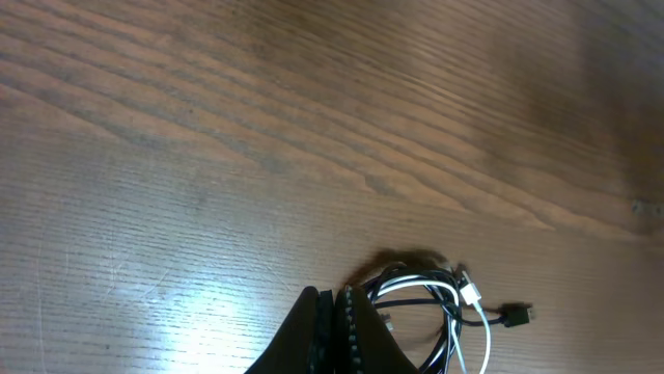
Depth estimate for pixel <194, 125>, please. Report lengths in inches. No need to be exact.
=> about 9 in
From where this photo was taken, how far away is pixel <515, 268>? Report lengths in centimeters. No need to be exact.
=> about 32 cm
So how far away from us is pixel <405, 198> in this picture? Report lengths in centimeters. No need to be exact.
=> about 27 cm
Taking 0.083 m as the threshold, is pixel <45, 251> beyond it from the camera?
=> yes
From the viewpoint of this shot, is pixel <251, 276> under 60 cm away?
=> yes
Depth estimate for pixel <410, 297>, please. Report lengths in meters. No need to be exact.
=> about 0.29 m
